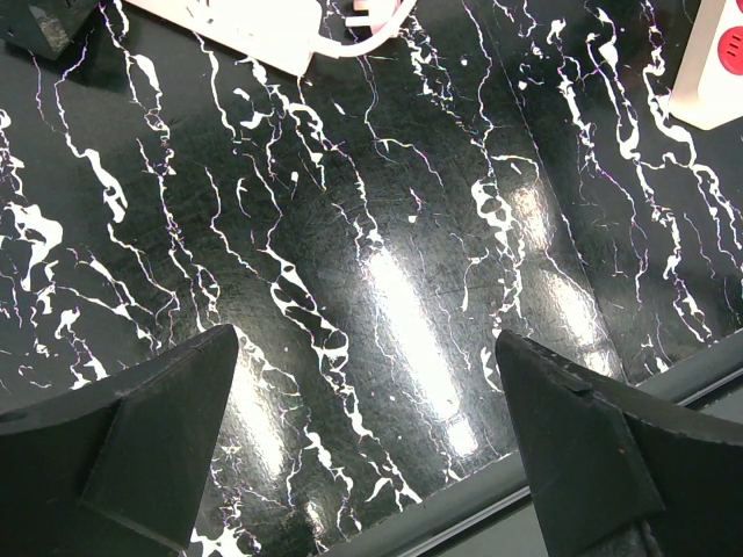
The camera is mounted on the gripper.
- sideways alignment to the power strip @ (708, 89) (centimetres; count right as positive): 25.4
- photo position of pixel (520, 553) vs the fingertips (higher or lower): lower
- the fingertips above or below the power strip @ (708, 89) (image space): below
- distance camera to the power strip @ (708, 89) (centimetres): 33.9
